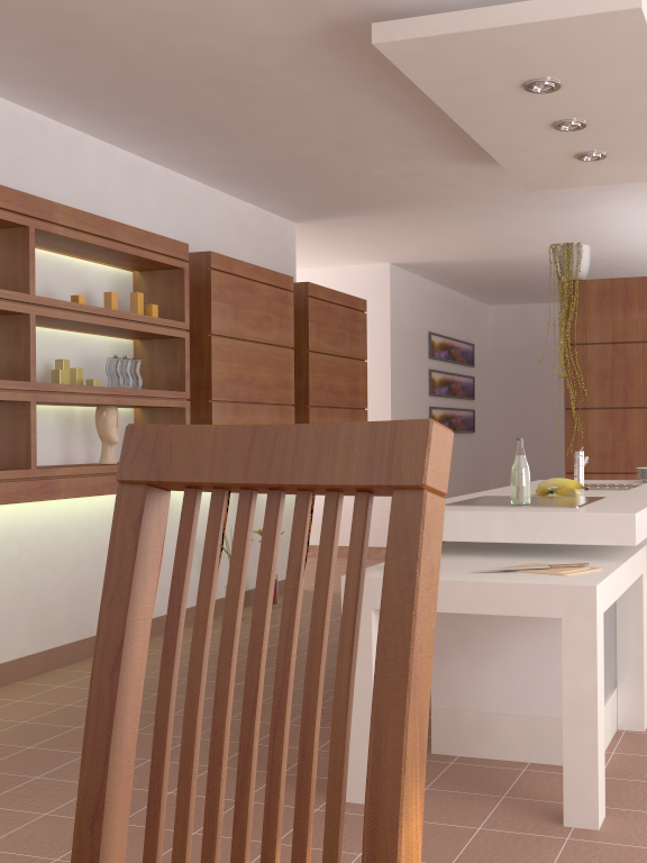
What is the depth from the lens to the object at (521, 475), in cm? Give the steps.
Edges: (520, 438), (520, 505)
True span parallel to the image plane ≈ 23.1 cm
Span in the image = 505 - 438 = 67 px
Focal length ≈ 1000 px
Distance = focal length × true span / span in the image = 1000 × 23.1 / 67 = 344.8 cm
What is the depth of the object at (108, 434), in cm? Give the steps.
Edges: (106, 405), (107, 464)
True span parallel to the image plane ≈ 26.9 cm
Span in the image = √((107 - 106)² + (464 - 405)²) = 59 px
Distance = focal length × true span / span in the image = 1000 × 26.9 / 59 = 455.9 cm
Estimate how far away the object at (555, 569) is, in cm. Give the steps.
Edges: (501, 568), (600, 568)
True span parallel to the image plane ≈ 29.1 cm
Span in the image = 600 - 501 = 99 px
Distance = focal length × true span / span in the image = 1000 × 29.1 / 99 = 293.9 cm
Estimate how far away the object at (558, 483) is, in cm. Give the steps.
Edges: (538, 484), (583, 484)
True span parallel to the image plane ≈ 18.0 cm
Span in the image = 583 - 538 = 45 px
Distance = focal length × true span / span in the image = 1000 × 18.0 / 45 = 400.0 cm
